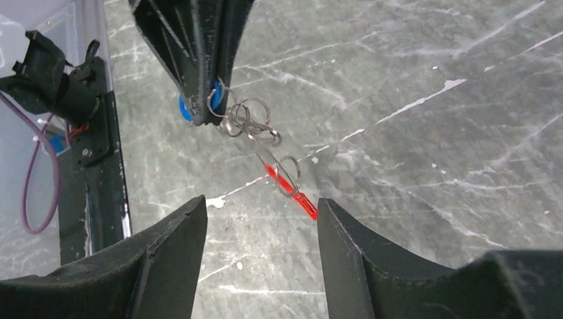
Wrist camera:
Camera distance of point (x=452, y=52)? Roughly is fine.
Approximately 15 in
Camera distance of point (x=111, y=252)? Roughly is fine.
Approximately 4 in
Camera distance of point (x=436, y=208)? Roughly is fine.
Approximately 13 in
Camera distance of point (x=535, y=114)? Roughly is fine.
Approximately 13 in
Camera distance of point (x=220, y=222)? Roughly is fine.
Approximately 16 in
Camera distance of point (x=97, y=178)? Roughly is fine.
Approximately 20 in
